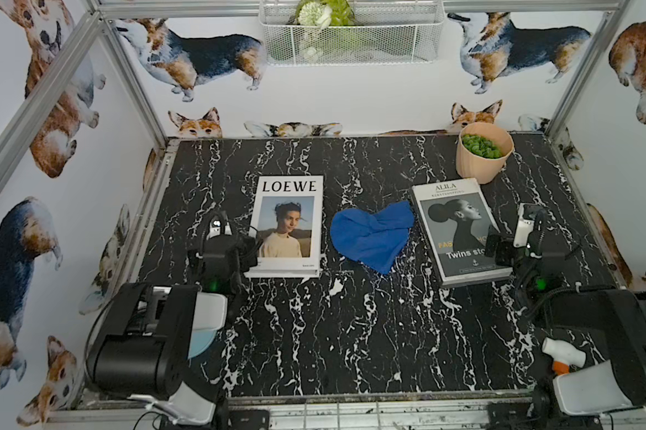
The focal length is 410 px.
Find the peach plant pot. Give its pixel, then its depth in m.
(483, 149), 1.057 m
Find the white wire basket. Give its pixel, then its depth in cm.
(409, 27), 85.6 cm
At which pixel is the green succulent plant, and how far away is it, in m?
(481, 146), 1.062 m
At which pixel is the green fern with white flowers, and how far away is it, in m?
(330, 6), 0.831 m
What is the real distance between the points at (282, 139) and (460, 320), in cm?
70.9
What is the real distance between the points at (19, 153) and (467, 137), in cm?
95.4
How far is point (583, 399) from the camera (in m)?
0.59
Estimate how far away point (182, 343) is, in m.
0.49
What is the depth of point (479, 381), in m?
0.81
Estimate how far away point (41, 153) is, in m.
0.76
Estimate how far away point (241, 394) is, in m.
0.80
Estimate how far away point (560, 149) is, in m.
1.27
